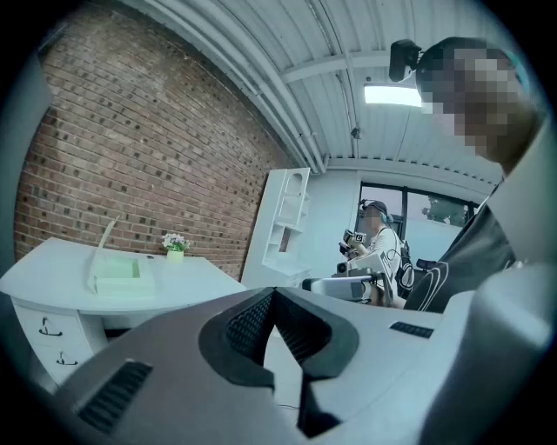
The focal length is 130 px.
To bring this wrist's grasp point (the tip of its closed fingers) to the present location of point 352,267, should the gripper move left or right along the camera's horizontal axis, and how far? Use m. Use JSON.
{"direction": "right", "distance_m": 0.131}

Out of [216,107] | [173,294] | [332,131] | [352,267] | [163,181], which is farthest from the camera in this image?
[332,131]

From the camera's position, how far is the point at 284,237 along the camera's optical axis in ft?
7.235

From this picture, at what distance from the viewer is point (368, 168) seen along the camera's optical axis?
2136 mm

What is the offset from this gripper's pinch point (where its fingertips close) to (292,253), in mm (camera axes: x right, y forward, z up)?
(279, 2165, -509)

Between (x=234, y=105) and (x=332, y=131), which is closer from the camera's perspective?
(x=234, y=105)

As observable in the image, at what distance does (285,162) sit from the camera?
6.828ft

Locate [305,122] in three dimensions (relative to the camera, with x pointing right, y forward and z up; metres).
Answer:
(0.362, 1.419, 1.264)

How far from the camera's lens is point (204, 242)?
1.122 m

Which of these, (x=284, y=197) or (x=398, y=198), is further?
(x=398, y=198)

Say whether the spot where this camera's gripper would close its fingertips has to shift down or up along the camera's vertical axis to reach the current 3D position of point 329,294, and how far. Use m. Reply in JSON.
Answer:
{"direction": "down", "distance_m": 0.031}

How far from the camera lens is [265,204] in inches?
62.28

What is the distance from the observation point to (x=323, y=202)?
2.491 m

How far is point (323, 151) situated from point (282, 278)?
2.466m

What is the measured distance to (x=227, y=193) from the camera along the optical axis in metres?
1.266

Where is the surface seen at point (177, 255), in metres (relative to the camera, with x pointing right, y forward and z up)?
(-0.712, 0.791, -0.246)

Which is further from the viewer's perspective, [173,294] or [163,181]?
[163,181]

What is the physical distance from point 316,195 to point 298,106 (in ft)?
5.341

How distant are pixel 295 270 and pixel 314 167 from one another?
1946 mm

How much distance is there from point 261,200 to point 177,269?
49.88 inches

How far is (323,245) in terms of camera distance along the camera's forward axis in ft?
7.518

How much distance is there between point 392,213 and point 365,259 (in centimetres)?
286.4

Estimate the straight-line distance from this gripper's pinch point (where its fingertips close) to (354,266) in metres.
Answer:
0.170

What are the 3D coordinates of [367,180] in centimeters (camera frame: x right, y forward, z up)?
(187.5, 232.0, 85.7)

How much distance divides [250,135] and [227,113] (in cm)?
36.6

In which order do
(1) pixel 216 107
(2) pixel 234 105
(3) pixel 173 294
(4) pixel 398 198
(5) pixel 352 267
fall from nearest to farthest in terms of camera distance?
(5) pixel 352 267 < (3) pixel 173 294 < (1) pixel 216 107 < (2) pixel 234 105 < (4) pixel 398 198

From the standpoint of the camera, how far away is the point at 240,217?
4.825 feet
